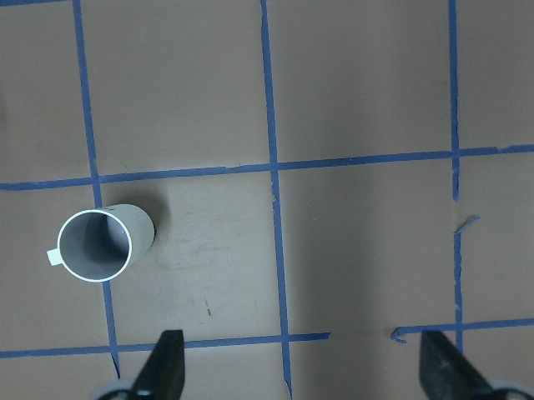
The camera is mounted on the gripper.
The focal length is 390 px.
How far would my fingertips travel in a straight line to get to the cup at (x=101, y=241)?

Looks like 0.429 metres.

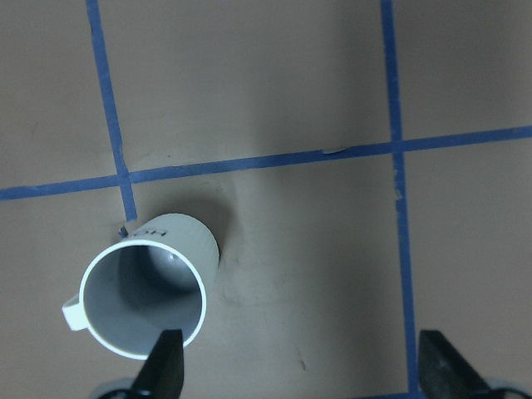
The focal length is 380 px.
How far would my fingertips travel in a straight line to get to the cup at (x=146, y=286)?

Looks like 0.171 metres.

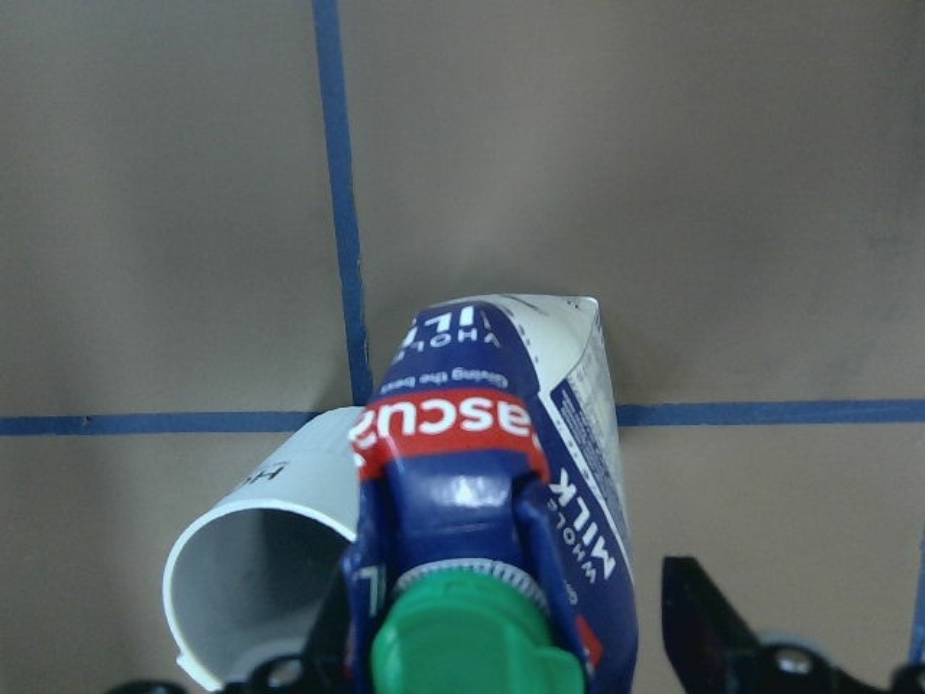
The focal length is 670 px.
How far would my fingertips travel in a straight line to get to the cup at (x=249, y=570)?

Looks like 0.146 metres.

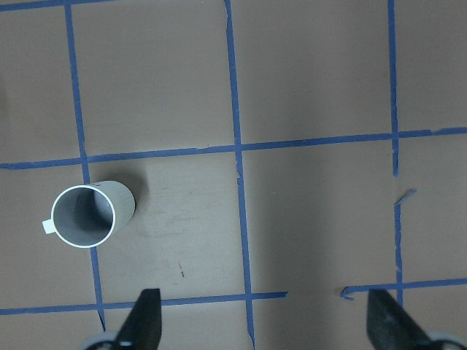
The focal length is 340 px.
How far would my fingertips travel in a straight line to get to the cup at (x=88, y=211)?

Looks like 0.435 metres.

